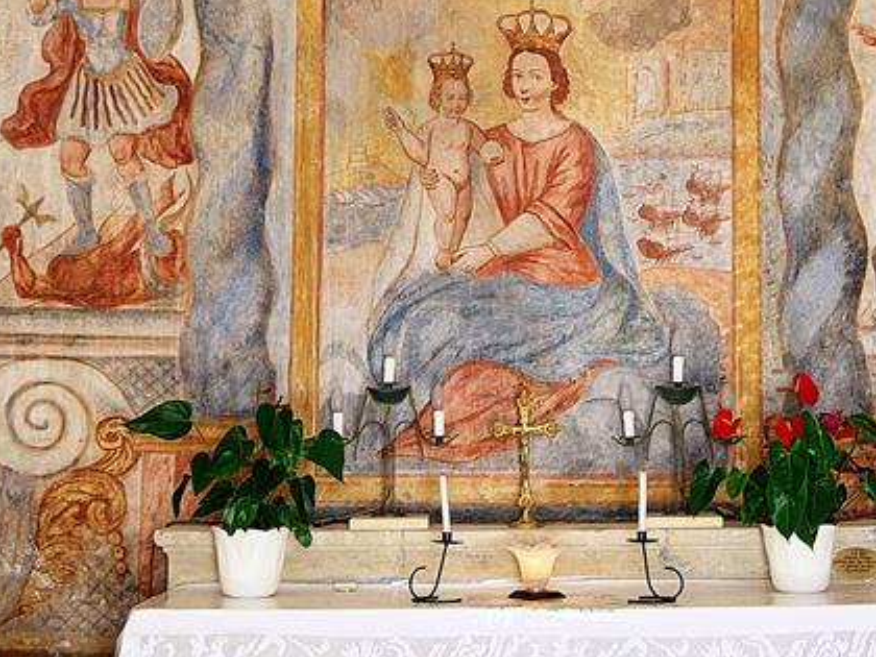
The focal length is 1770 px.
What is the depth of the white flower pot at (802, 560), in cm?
572.7
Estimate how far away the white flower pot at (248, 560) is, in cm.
562.1
